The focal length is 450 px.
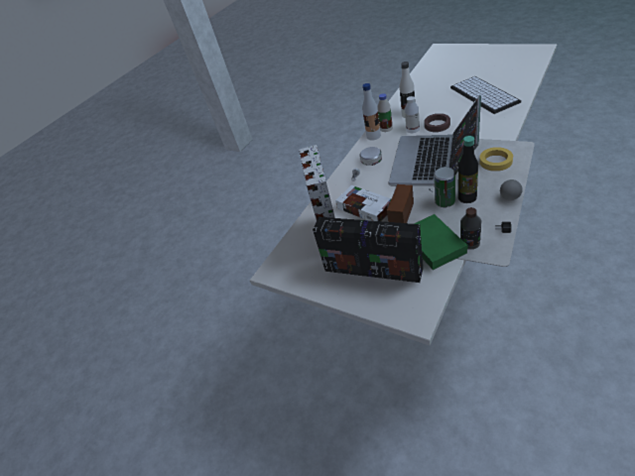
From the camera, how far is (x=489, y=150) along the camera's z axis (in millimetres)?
1610

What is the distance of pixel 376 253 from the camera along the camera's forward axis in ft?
4.13

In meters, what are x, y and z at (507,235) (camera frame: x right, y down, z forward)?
(0.571, -0.007, 1.344)

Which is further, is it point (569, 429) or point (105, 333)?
point (105, 333)

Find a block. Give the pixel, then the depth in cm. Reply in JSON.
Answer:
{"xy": [401, 204], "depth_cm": 142.0}

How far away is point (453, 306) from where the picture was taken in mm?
2102

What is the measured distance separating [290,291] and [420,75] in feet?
4.49

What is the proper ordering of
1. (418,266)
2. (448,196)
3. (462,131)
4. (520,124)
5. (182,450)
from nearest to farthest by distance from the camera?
(418,266)
(448,196)
(462,131)
(520,124)
(182,450)

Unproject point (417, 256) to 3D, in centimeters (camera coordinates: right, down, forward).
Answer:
(27.0, 5.0, 121.3)

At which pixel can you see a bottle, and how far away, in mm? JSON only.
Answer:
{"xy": [384, 114], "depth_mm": 1827}

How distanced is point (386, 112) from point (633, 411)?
4.753 feet

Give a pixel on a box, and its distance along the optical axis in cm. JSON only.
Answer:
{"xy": [316, 182], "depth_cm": 123.8}

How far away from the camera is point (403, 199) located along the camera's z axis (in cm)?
143.5

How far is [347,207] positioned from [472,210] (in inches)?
17.35

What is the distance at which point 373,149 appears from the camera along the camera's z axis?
175.3 centimetres

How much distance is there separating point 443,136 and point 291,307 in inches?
44.38

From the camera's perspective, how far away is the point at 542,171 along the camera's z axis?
2631mm

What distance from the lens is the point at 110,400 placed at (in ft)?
7.01

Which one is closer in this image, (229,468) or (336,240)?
(336,240)

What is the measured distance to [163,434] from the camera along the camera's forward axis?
195.4 cm
